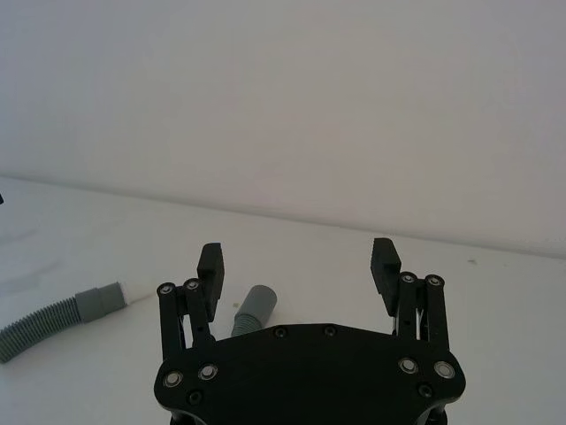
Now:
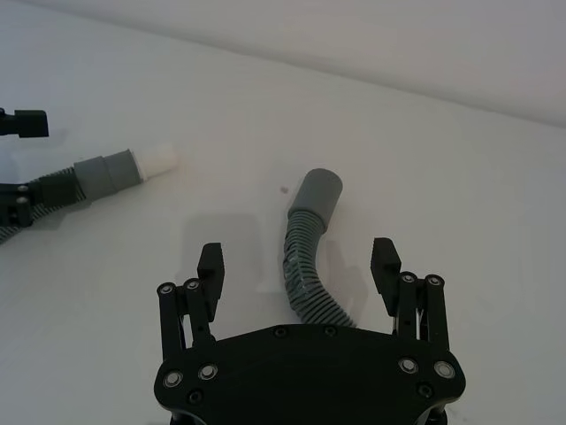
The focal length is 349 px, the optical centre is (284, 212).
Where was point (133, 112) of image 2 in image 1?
[122, 256]
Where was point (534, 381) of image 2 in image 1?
out of view
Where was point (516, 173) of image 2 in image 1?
hidden
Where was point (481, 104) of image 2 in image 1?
[388, 233]
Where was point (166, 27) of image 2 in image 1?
[152, 193]
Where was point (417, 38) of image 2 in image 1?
[331, 192]
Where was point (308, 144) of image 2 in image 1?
[254, 271]
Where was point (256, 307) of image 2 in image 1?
hidden
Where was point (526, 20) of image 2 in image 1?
[397, 178]
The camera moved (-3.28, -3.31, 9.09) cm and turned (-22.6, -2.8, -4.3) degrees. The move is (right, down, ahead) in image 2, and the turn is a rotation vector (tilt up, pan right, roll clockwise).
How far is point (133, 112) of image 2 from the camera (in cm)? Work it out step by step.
Same point in image 1: (122, 256)
Lens distortion: small
Without the rotation = (122, 256) rotated by (22.6, 2.8, 4.3) degrees = (140, 104)
Parallax in y = 104 - 112 = -8 px, too small to triangulate
Estimated depth: about 29.2 cm
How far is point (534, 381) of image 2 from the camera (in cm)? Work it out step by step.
Same point in image 1: out of view, so can't triangulate
Estimated depth: about 18.5 cm
